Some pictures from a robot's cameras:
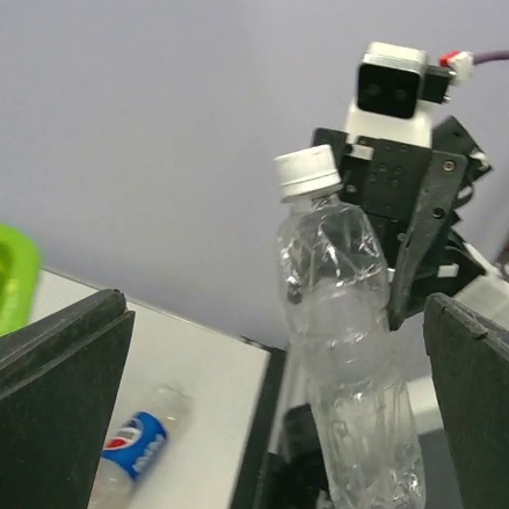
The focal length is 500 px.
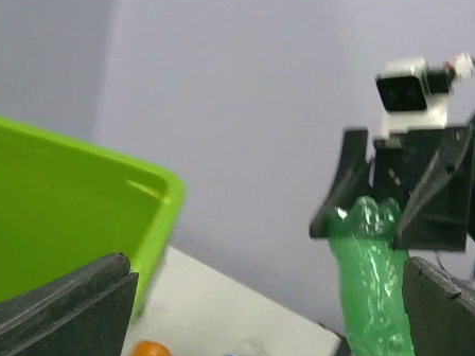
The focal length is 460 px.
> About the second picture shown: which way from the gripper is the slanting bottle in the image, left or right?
right
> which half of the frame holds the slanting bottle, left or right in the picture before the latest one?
right
